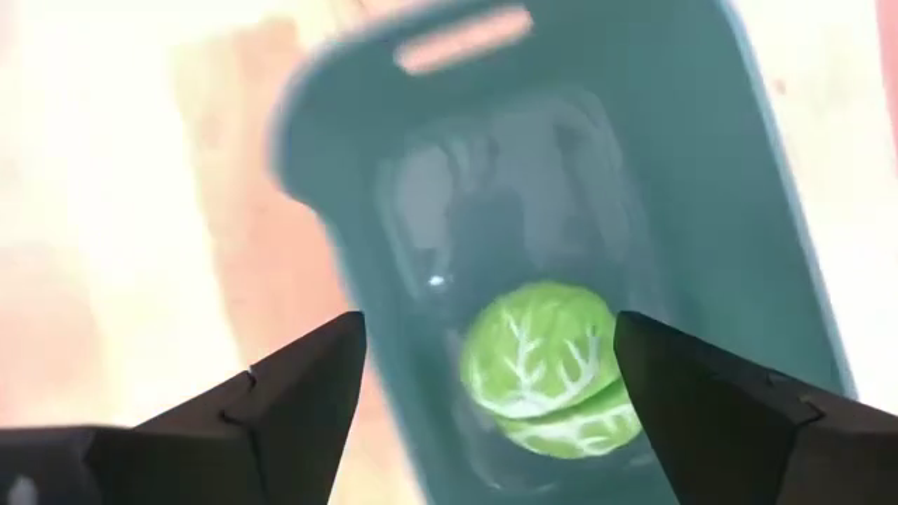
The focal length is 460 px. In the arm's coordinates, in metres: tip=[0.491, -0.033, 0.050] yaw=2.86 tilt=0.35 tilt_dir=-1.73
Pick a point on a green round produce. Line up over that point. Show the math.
Green round produce: at (538, 352)
Spot straight below the gripper: (491, 323)
Error right in the picture ~ 0.012 m
Error up in the picture ~ -0.007 m
Picture right, in the arm's axes = (cos(yaw), sin(yaw)) = (cos(2.86), sin(2.86)) = (-0.961, 0.278)
Picture up, in the arm's axes = (-sin(yaw), cos(yaw)) = (-0.278, -0.961)
Move = error right * picture right + error up * picture up = 0.012 * (-0.961, 0.278) + (-0.007) * (-0.278, -0.961) = (-0.010, 0.010) m
New position = tip + move = (0.491, -0.033) + (-0.010, 0.010) = (0.481, -0.023) m
Length of the move = sqrt((-0.010)**2 + 0.010**2) = 0.014 m
Lined up to begin with (within 0.02 m)? 0.014 < 0.02, so yes
